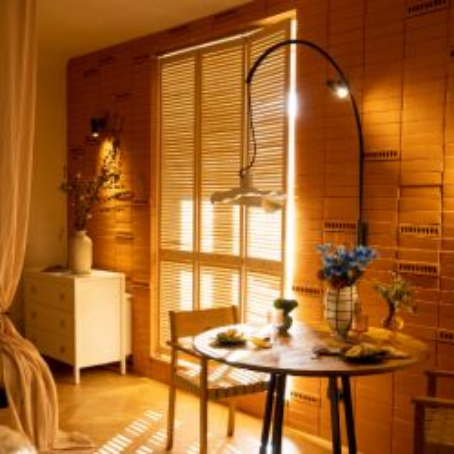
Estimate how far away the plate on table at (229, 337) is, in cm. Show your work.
Edges: (215, 339), (246, 340)
True size ≈ 13.6 cm
Apparent size = √((246 − 215)² + (340 − 339)²) = 31 px
Focal length ≈ 560 px
Distance = focal length × true size ÷ apparent size = 560 × 13.6 ÷ 31 = 245.7 cm
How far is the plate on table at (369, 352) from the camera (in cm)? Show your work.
Edges: (340, 355), (404, 353)
True size ≈ 25.3 cm
Apparent size = √((404 − 340)² + (355 − 353)²) = 64 px
Distance = focal length × true size ÷ apparent size = 560 × 25.3 ÷ 64 = 221.4 cm
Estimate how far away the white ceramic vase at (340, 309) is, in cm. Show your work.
Edges: (344, 287), (344, 338)
True size ≈ 22.9 cm
Apparent size = 338 − 287 = 51 px
Distance = focal length × true size ÷ apparent size = 560 × 22.9 ÷ 51 = 251.5 cm
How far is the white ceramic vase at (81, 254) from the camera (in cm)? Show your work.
Edges: (81, 230), (81, 274)
True size ≈ 34.9 cm
Apparent size = 274 − 230 = 44 px
Distance = focal length × true size ÷ apparent size = 560 × 34.9 ÷ 44 = 444.2 cm
